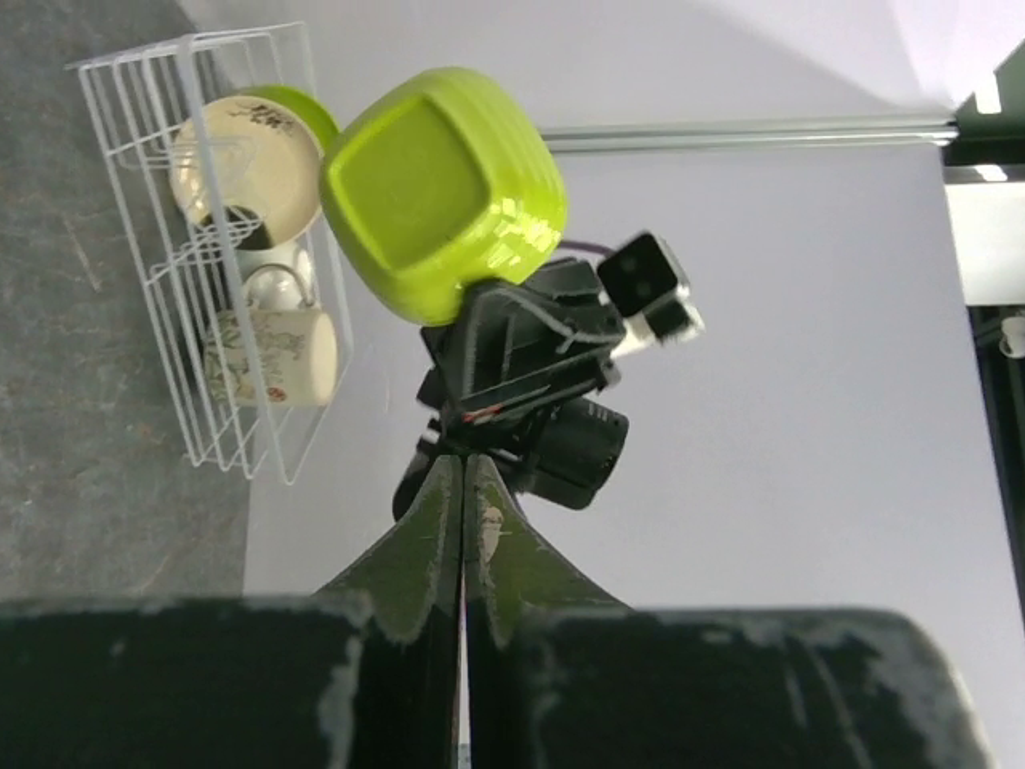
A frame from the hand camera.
[INFO] farther from viewpoint the beige mug at [293, 332] vs the lime-green plate at [444, 204]: beige mug
[INFO] breadth of the lime-green plate at [444, 204] (metres): 0.094
